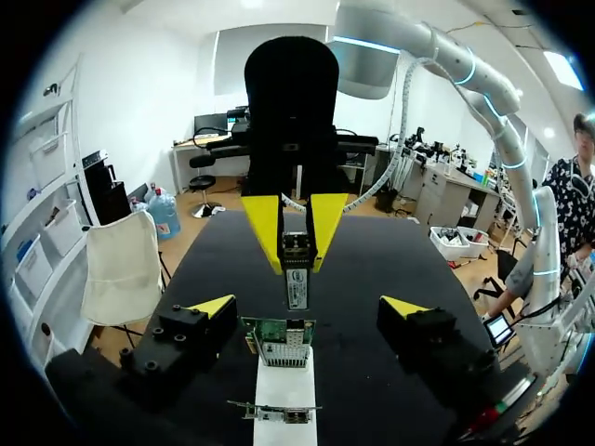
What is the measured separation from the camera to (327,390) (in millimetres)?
203

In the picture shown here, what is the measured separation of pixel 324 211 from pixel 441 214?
77.65 inches

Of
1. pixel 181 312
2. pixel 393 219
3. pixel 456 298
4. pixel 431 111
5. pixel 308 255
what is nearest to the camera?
pixel 181 312

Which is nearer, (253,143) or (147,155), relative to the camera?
(253,143)

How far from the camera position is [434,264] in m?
0.435

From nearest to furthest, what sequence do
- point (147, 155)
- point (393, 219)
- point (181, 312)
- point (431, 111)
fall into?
point (181, 312), point (393, 219), point (147, 155), point (431, 111)

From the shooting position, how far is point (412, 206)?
220.1cm

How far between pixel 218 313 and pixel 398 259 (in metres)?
0.461

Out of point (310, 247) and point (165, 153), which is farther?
point (165, 153)

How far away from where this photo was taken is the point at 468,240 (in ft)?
5.333

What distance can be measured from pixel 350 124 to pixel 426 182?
4.650ft

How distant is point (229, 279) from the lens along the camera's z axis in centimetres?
36.8

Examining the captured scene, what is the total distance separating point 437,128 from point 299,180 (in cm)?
236.5

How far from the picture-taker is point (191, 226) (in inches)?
70.63

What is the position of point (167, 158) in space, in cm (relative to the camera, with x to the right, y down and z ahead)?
(-185.2, -92.1, 201.0)

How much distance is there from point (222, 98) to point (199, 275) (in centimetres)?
303.9

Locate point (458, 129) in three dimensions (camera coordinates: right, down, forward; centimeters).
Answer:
(251.5, -161.8, 219.4)

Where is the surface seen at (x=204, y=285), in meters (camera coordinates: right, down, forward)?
(-0.207, 0.118, 0.344)

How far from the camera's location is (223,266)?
0.397 m

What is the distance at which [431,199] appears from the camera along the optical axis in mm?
1658

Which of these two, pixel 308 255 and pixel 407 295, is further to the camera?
pixel 407 295

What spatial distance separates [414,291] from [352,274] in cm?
14.6

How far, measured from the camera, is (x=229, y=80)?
2158mm
